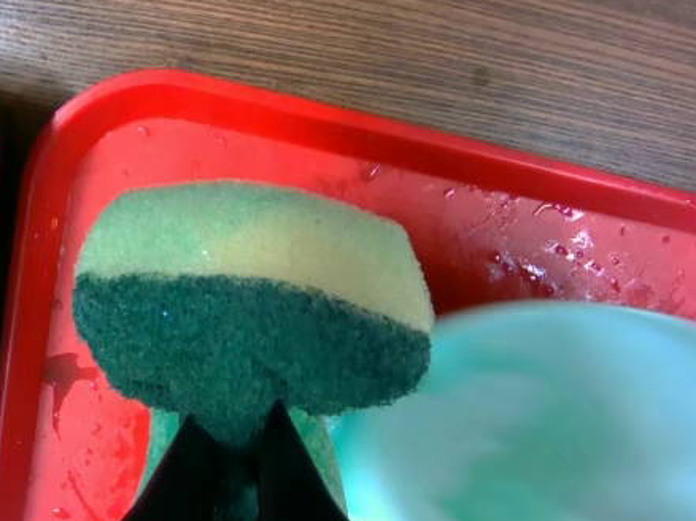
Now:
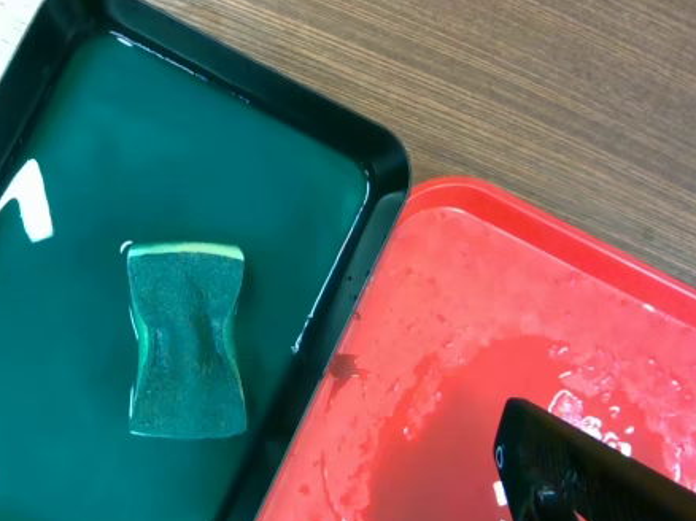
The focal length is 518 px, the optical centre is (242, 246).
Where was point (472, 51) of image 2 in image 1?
out of view
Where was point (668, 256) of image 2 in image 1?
[514, 104]
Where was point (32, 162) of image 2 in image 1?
out of view
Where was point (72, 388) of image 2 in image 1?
out of view
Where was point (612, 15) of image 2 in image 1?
out of view
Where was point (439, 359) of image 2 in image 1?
hidden
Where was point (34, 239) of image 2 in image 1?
out of view
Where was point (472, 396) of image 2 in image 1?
hidden
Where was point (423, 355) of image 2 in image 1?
hidden
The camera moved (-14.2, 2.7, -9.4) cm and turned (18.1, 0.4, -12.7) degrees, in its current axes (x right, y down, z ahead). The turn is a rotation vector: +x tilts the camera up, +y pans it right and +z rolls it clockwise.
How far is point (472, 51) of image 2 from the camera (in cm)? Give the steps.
In image 1: out of view, so can't triangulate
Depth by eye: about 29.0 cm
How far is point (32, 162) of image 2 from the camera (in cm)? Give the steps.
In image 1: out of view, so can't triangulate
Depth by eye: about 25.9 cm
